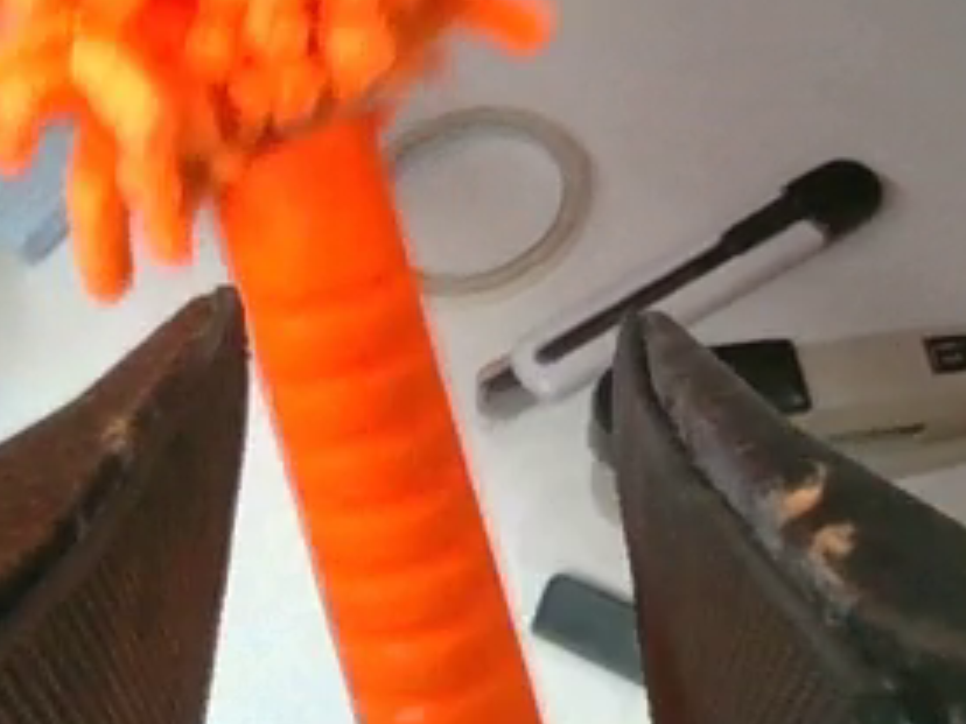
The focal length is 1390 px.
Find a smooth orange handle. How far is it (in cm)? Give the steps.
Pixel: (316, 243)
Opposite edges: (322, 596), (491, 550)
Size in pixels = sqrt((491 - 322)^2 + (596 - 550)^2) = 175 px
Physical size: about 2.1 cm
Distance = focal length * physical size / size in pixels = 1390 * 2.1 / 175 = 16.7 cm
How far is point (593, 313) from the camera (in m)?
0.497
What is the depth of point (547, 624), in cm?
43.4
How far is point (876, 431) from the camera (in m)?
0.422
